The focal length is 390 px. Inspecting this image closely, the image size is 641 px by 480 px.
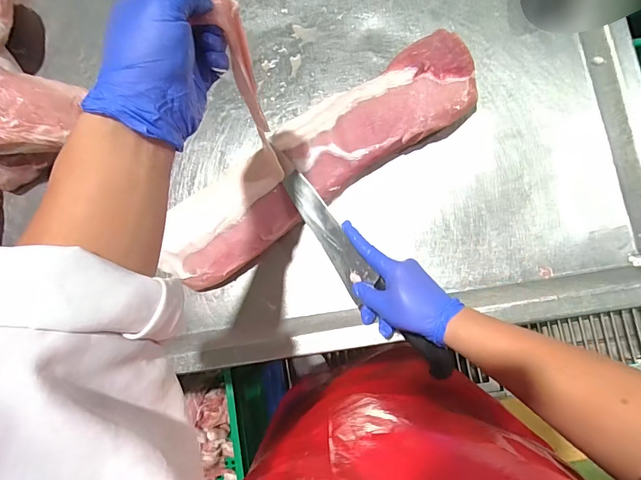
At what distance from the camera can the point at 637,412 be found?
0.999ft

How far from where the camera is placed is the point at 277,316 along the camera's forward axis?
54.6 cm

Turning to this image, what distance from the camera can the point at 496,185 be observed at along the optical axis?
524 millimetres

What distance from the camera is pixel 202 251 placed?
0.52m

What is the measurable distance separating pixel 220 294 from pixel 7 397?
0.37 meters

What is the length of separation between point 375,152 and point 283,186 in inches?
5.02

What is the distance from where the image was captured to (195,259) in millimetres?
523

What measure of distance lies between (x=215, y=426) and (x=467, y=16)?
1088 mm

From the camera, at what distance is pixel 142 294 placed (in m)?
0.23

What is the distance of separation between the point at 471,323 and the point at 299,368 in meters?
1.01

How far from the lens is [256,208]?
51.2 cm

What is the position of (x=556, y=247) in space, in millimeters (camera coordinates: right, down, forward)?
(304, 9, 506)

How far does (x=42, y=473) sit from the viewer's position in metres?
0.19

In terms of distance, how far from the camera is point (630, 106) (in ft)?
1.62

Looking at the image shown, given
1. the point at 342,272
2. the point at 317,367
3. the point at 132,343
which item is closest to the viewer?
the point at 132,343

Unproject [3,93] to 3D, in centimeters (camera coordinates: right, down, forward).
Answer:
(-41.5, -19.2, 51.3)

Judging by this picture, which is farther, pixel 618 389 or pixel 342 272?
pixel 342 272

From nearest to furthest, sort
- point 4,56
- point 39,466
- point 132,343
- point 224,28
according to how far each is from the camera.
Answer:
1. point 39,466
2. point 132,343
3. point 224,28
4. point 4,56

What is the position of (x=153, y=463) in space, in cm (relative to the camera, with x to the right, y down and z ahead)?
(-9.0, 12.1, 21.2)

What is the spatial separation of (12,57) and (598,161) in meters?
0.90

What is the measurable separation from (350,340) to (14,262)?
15.63 inches

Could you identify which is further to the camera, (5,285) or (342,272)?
(342,272)

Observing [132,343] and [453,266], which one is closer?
[132,343]
